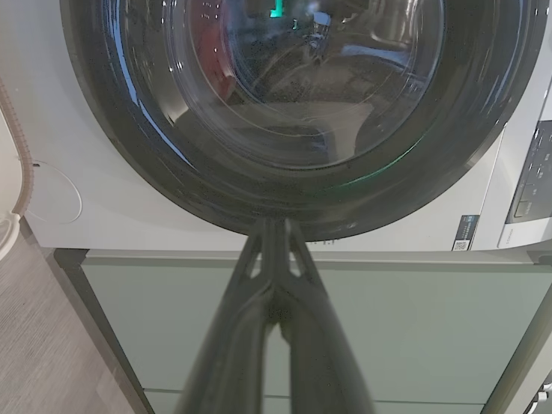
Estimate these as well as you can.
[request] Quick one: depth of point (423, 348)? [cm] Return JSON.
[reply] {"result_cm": 65.7}
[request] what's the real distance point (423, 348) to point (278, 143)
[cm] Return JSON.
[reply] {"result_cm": 46.0}
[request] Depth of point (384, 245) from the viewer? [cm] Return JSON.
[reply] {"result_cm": 51.6}
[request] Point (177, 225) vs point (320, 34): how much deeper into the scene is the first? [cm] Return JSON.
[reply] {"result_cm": 15.1}
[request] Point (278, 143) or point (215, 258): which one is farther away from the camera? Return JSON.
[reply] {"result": "point (215, 258)"}
